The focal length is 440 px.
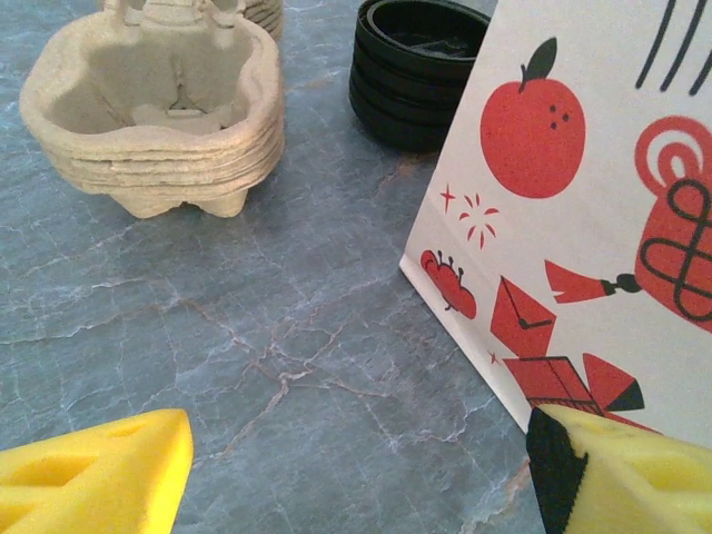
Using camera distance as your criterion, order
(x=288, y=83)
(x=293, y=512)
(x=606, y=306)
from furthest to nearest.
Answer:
(x=288, y=83) → (x=293, y=512) → (x=606, y=306)

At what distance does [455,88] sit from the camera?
23.1 cm

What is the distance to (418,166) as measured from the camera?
0.901 feet

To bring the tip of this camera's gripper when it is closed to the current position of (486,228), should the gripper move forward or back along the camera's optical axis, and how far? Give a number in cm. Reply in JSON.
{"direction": "forward", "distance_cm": 6.1}

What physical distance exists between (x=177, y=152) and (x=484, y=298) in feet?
0.437

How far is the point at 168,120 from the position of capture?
0.770 feet

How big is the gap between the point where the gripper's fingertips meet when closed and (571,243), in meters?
0.080

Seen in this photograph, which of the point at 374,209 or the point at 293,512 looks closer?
the point at 293,512

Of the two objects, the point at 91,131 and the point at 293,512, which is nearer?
the point at 293,512

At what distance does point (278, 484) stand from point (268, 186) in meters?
0.157

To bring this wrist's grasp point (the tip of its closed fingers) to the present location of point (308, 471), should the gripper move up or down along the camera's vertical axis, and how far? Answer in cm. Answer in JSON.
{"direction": "down", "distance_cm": 4.6}

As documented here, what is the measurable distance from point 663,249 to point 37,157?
300mm

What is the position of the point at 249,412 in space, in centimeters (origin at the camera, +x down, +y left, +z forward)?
(6.0, 4.2, 18.3)

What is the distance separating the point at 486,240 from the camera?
0.156 m

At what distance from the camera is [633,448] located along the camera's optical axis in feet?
0.231

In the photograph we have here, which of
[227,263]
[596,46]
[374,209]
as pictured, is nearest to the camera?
[596,46]

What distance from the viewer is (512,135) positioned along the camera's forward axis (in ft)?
0.426

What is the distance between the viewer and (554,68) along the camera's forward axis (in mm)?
110

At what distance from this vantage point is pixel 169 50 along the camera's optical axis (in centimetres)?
22.1

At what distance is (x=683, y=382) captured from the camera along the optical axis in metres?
0.107

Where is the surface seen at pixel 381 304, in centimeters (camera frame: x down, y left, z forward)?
(1.8, -1.5, 21.7)

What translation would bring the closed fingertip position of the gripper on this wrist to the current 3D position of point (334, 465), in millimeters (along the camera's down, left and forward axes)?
(44, 8, 81)

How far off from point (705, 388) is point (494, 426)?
0.320 feet

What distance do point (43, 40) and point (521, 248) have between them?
1.183 feet

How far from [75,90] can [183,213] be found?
0.074 meters

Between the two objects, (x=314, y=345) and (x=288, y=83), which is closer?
(x=314, y=345)

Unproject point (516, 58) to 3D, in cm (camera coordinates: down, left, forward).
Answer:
(-5.8, -4.6, 11.9)
